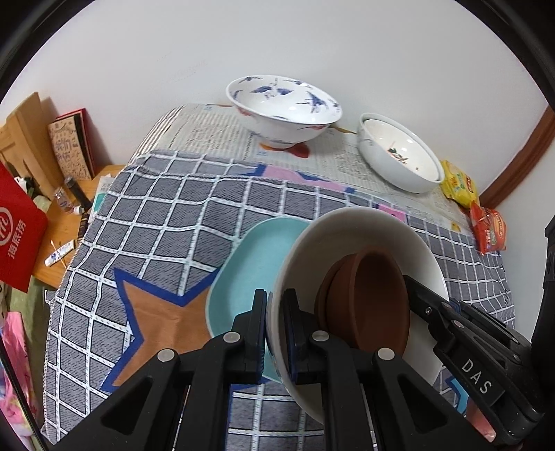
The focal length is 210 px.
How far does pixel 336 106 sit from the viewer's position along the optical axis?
28.6 centimetres

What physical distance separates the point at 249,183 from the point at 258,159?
70 millimetres

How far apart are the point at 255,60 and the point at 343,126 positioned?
23.1 cm

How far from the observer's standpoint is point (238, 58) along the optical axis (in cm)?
28.4

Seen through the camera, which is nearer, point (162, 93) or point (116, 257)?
point (116, 257)

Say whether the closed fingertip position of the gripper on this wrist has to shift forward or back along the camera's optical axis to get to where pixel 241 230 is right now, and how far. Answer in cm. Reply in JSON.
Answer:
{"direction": "forward", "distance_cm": 9.6}

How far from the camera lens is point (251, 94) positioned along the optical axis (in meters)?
0.308

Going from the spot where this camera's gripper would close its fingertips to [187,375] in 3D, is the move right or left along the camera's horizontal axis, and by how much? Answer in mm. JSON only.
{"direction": "left", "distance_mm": 31}

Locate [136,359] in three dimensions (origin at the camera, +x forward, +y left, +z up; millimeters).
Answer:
(139, 122, -104)

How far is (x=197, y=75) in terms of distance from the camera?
12.01 inches

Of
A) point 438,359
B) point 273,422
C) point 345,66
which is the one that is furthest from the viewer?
point 345,66

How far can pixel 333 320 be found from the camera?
0.095 metres

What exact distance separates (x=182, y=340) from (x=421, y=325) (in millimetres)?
190

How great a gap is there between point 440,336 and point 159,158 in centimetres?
35.9

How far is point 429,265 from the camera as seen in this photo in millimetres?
117

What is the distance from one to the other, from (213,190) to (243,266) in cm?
10.4

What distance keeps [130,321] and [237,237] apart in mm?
138

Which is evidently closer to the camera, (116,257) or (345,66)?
(116,257)

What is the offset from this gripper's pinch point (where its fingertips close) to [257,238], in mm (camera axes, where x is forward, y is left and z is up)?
(71, 15, 37)

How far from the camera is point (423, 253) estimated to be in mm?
119

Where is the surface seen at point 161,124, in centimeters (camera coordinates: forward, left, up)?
(30.6, 20.4, 21.2)

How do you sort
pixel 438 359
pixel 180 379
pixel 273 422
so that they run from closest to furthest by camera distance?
pixel 180 379, pixel 438 359, pixel 273 422

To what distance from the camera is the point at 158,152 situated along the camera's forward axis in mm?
262

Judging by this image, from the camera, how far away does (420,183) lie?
27.8cm

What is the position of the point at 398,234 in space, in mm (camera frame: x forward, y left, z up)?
(123, -81, 4)

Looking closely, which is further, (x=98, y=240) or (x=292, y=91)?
(x=292, y=91)

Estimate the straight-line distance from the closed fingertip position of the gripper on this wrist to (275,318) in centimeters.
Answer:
5.0
